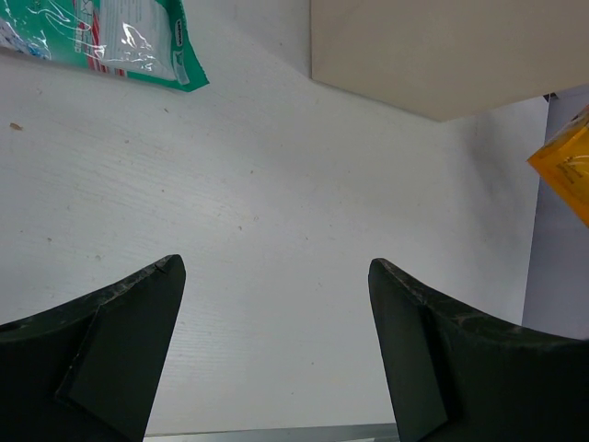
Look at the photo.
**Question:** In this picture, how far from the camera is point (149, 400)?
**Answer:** Maybe 0.115 metres.

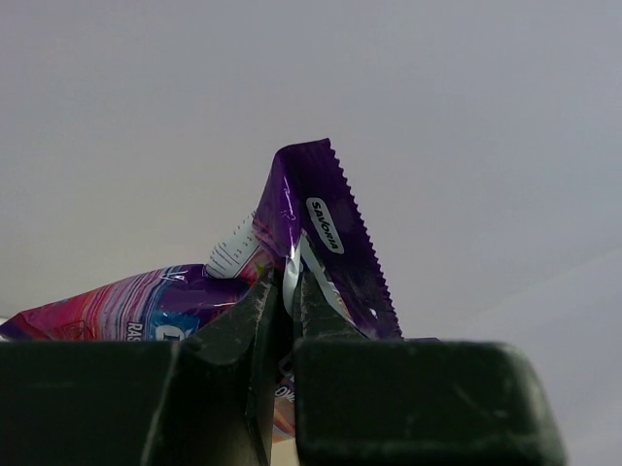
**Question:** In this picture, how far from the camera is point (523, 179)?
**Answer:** Maybe 0.464 metres.

